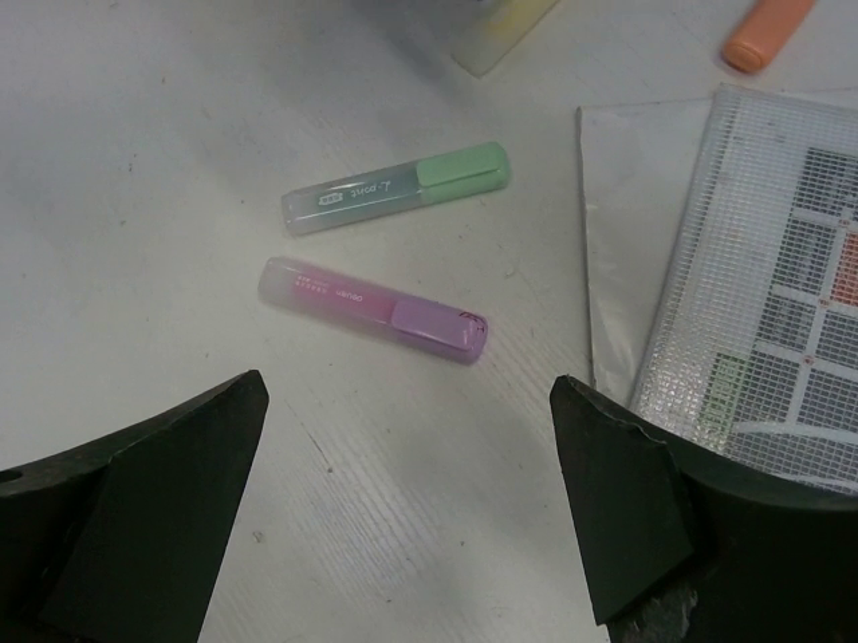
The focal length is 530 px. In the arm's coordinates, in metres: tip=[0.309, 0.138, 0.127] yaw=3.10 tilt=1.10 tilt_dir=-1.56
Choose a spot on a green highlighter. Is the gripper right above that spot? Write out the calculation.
Green highlighter: at (396, 189)
Going straight down, the gripper lands at: (439, 410)
Gap right in the picture ~ -0.021 m
Gap up in the picture ~ 0.109 m
Picture right, in the arm's axes = (cos(yaw), sin(yaw)) = (cos(3.10), sin(3.10)) = (-0.999, 0.042)
Picture up, in the arm's axes = (-sin(yaw), cos(yaw)) = (-0.042, -0.999)
Move = gap right * picture right + gap up * picture up = -0.021 * (-0.999, 0.042) + 0.109 * (-0.042, -0.999) = (0.016, -0.110) m
New position = tip + move = (0.309, 0.138) + (0.016, -0.110) = (0.325, 0.028) m
Length of the move = sqrt(0.016**2 + (-0.110)**2) = 0.111 m
Lined up (within 0.02 m)? 0.111 >= 0.02, so no
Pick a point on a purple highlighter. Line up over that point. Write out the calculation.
Purple highlighter: at (376, 311)
Going straight down, the gripper lands at: (439, 410)
Gap right in the picture ~ -0.030 m
Gap up in the picture ~ 0.047 m
Picture right, in the arm's axes = (cos(yaw), sin(yaw)) = (cos(3.10), sin(3.10)) = (-0.999, 0.042)
Picture up, in the arm's axes = (-sin(yaw), cos(yaw)) = (-0.042, -0.999)
Move = gap right * picture right + gap up * picture up = -0.030 * (-0.999, 0.042) + 0.047 * (-0.042, -0.999) = (0.028, -0.048) m
New position = tip + move = (0.309, 0.138) + (0.028, -0.048) = (0.337, 0.090) m
Length of the move = sqrt(0.028**2 + (-0.048)**2) = 0.056 m
Already lined up (within 0.02 m)? 0.056 >= 0.02, so no
